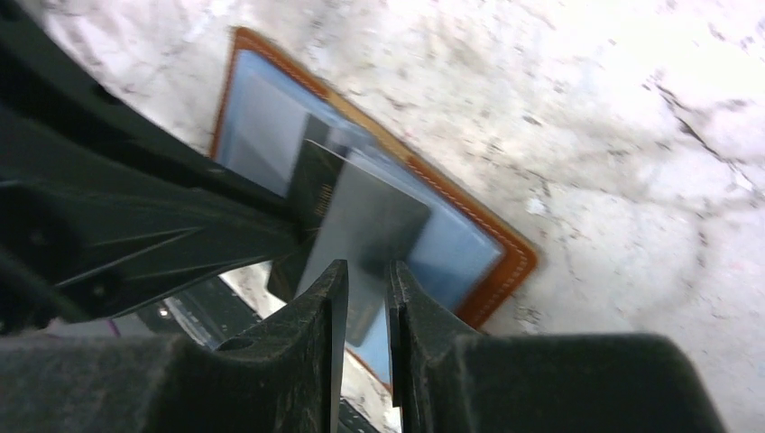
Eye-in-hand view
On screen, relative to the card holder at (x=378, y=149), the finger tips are lower.
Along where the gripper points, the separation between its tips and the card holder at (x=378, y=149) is 1.4 in.
